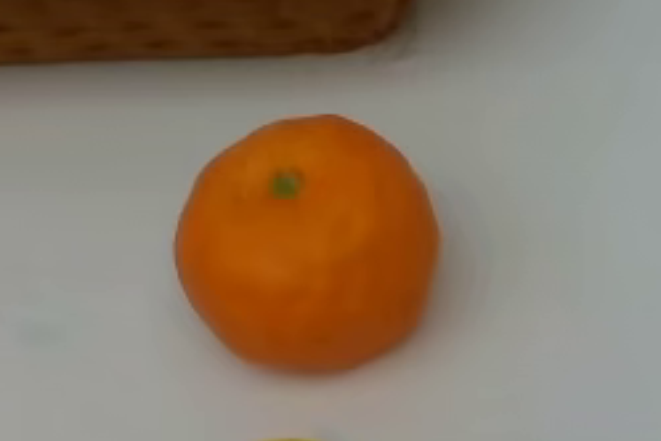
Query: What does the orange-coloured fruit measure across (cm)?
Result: roughly 6.8 centimeters
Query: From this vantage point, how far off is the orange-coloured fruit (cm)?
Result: roughly 41.8 centimeters
